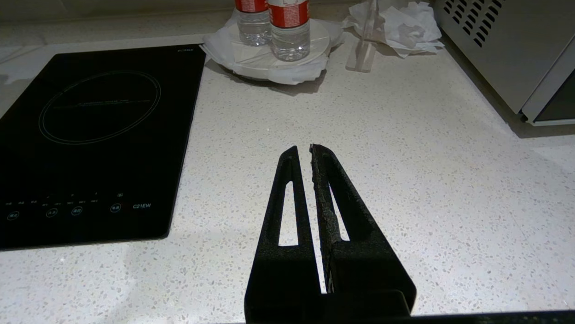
- Compare the spot at pixel [148, 288] with the spot at pixel [481, 72]: which one is closer to the camera?
- The spot at pixel [148, 288].
- The spot at pixel [555, 41] and the spot at pixel [37, 40]: distance?
- 901 millimetres.
- Would you say the spot at pixel [527, 257] is behind the spot at pixel [309, 91], depth-wise, from the camera's view? Write 1 for yes and 0 for no.
- 0
